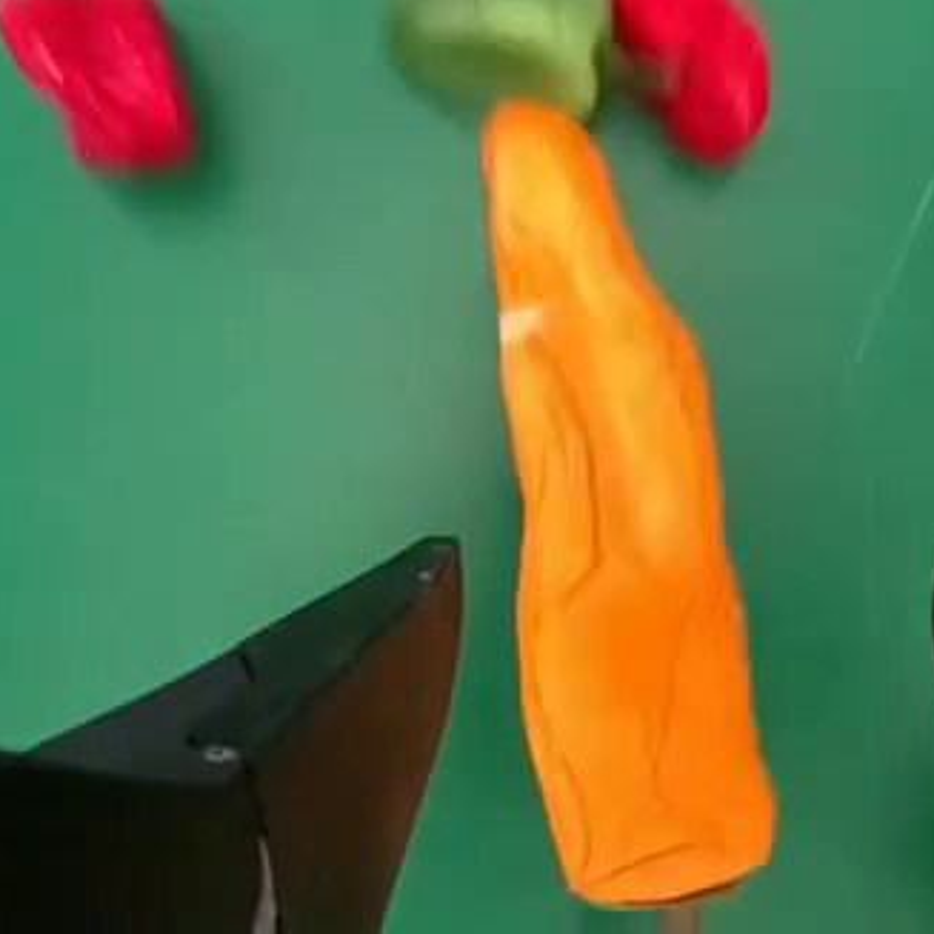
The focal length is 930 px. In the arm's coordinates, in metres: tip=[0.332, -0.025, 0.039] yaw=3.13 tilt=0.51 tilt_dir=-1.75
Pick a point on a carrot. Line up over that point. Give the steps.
Carrot: at (618, 524)
Spot straight below the gripper: (667, 590)
Gap right in the picture ≈ -0.006 m
Gap up in the picture ≈ 0.009 m
Picture right, in the arm's axes = (cos(yaw), sin(yaw)) = (cos(3.13), sin(3.13)) = (-1.000, 0.012)
Picture up, in the arm's axes = (-sin(yaw), cos(yaw)) = (-0.012, -1.000)
Move = gap right × picture right + gap up × picture up = -0.006 × (-1.000, 0.012) + 0.009 × (-0.012, -1.000) = (0.006, -0.009) m
New position = tip + move = (0.332, -0.025) + (0.006, -0.009) = (0.338, -0.034) m
Distance to move = √(0.006² + (-0.009)²) = 0.011 m
Already lined up (within 0.02 m)? 0.011 < 0.02, so yes
